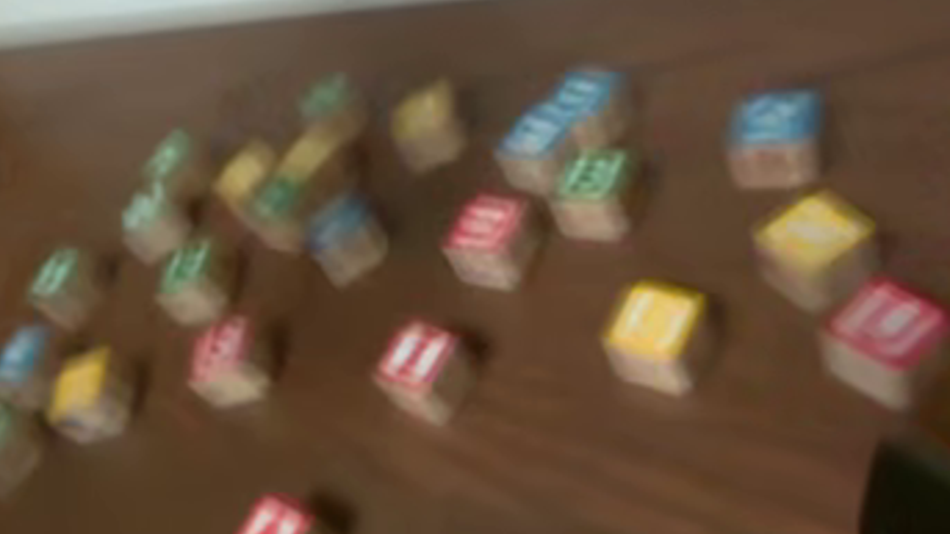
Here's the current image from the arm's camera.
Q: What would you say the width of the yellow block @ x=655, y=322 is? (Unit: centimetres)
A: about 3 cm
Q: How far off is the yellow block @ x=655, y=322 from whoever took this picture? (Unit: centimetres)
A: about 37 cm
